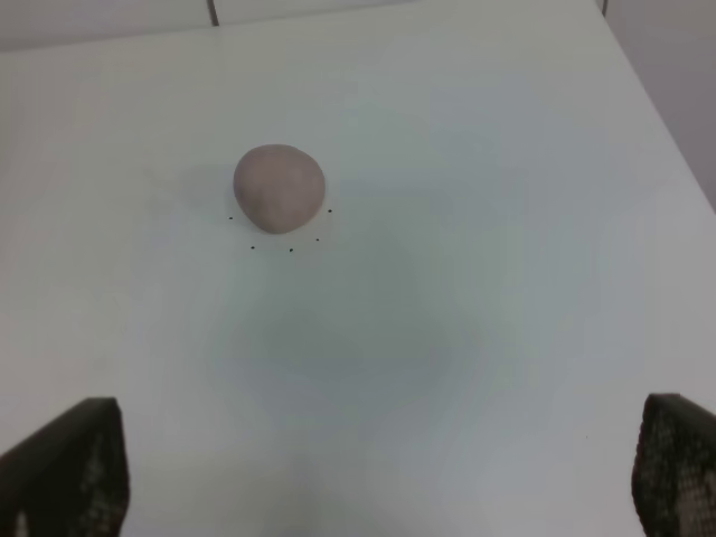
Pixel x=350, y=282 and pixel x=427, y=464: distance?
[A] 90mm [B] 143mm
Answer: B
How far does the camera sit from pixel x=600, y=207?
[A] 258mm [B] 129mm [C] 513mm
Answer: C
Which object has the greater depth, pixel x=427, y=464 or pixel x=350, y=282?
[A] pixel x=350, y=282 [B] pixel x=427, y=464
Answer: A
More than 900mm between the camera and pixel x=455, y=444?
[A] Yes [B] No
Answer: B
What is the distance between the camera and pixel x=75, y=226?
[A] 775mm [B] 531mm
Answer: B
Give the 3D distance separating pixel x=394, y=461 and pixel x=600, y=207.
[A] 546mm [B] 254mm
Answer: B
